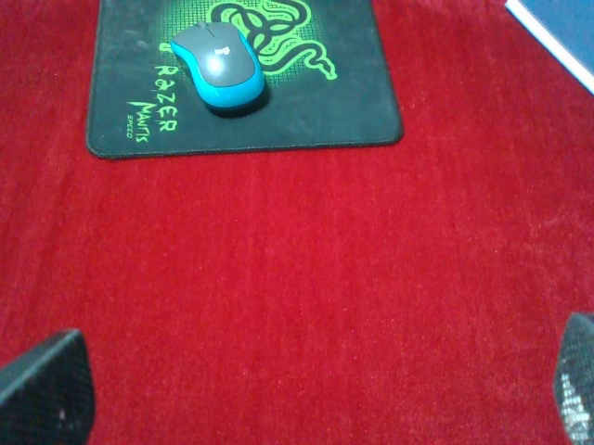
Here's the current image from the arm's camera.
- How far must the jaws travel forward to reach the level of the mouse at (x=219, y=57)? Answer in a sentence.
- In the pointing direction, the distance still to close between the jaws and the mouse at (x=219, y=57) is 345 millimeters.
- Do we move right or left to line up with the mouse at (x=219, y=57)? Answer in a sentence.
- To line up with the mouse at (x=219, y=57), the gripper must shift left.
